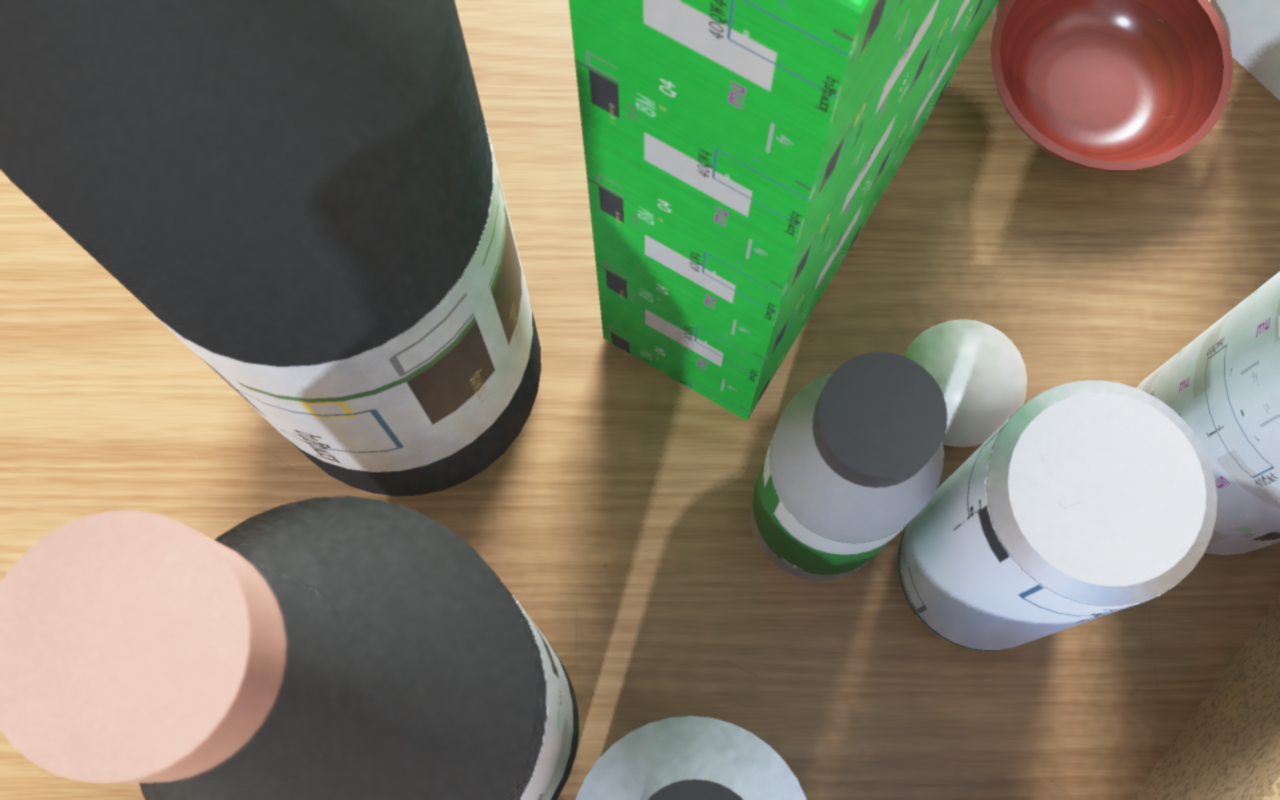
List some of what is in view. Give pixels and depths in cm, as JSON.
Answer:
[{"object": "bowl", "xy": [1112, 77], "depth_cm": 50.4}]

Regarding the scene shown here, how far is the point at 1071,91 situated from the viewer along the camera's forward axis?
502 mm

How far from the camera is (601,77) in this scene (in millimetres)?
297

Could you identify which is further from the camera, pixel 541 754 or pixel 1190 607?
pixel 1190 607

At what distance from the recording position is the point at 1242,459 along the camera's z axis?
0.38 metres

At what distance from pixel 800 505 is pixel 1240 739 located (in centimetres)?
14.0

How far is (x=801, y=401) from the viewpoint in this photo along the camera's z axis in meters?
0.38

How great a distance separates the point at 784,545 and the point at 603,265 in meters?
0.10

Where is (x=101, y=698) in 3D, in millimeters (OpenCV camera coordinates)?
(-59, 33, 162)

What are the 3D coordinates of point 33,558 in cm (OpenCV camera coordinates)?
(-6.8, 1.8, 16.6)

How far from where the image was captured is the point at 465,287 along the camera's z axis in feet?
1.10

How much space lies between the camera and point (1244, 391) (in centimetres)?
36.8

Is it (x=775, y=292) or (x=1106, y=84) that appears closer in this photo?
(x=775, y=292)

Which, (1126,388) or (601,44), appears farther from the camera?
(1126,388)

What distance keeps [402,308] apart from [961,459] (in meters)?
0.23

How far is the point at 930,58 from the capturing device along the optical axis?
0.38 m

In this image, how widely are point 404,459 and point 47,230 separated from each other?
168mm

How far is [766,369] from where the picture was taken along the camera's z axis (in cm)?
43.5
